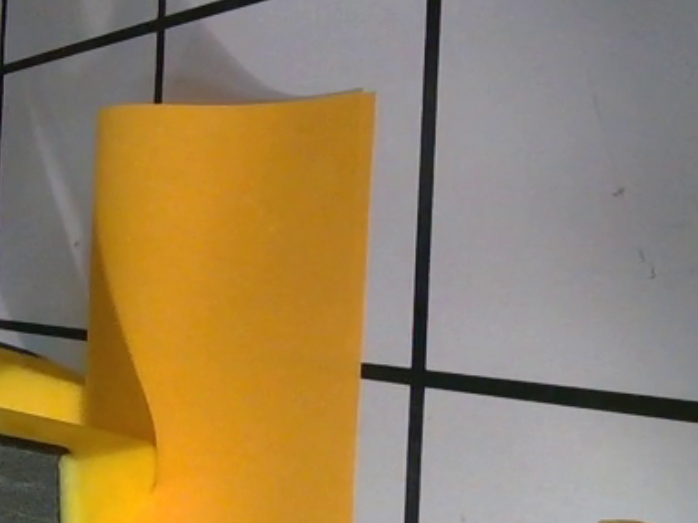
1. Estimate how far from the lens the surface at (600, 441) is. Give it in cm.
~13.9 cm
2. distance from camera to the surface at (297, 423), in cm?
~18.6 cm
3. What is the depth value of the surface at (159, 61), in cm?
~23.0 cm
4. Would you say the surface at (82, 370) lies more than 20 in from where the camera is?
no
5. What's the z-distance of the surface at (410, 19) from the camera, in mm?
~172 mm
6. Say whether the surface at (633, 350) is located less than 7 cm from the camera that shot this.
no
